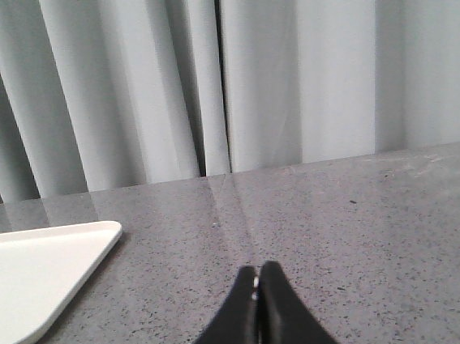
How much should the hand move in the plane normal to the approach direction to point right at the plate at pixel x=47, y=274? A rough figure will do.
You'd move 0.21 m left and 0.15 m down.
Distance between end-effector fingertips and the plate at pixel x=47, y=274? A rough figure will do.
That's about 0.35 m.
